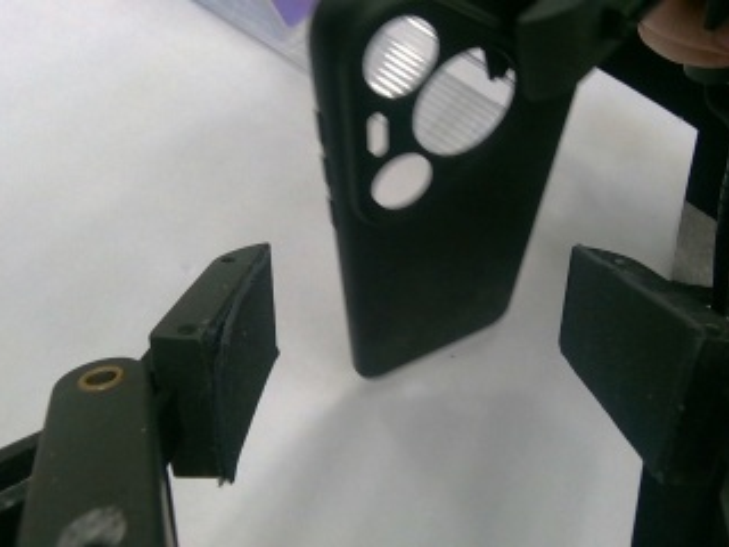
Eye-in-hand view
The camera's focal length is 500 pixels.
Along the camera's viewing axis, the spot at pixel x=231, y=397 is 81 mm out.
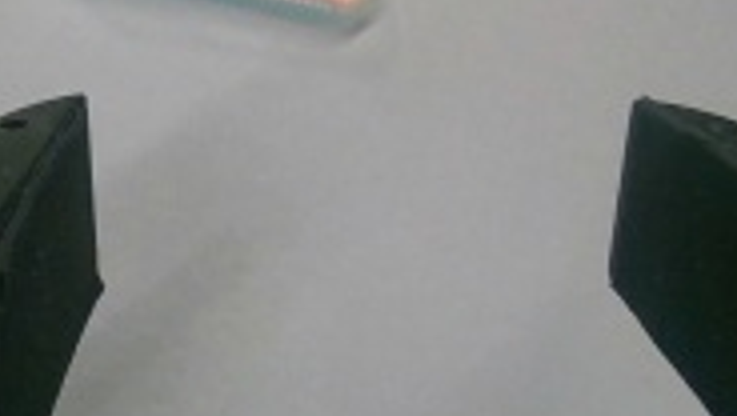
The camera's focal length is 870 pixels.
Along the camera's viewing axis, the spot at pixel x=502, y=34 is 215 mm out.
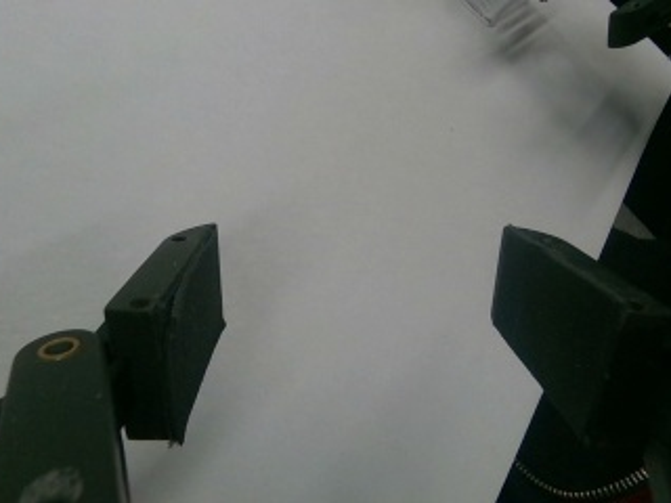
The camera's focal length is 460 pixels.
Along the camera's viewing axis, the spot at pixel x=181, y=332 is 74 mm out.
